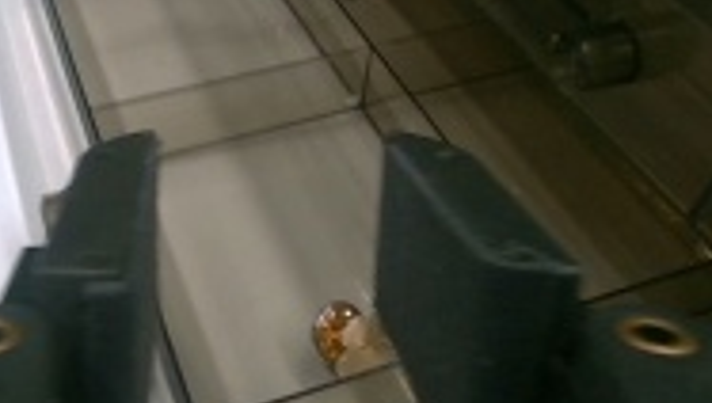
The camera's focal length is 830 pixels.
How far does point (394, 260) lie from the point of view of this shot? Give it in mm. Leave out the unit.
Answer: 98
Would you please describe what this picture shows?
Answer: Two dark gripper jaws reach toward a small, shiny, rounded object on a pale surface with dark lines, with a dim brownish area to the right.
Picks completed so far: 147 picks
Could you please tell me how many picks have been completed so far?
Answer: 147 picks
How far back from the lens is the small amber bead at (340, 332)? Give it in mm. Leave out the unit.
Answer: 148
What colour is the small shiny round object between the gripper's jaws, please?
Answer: Amber, or orange-brown
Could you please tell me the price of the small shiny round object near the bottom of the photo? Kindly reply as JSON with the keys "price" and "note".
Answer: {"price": null, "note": "The price can't be told from the photo."}
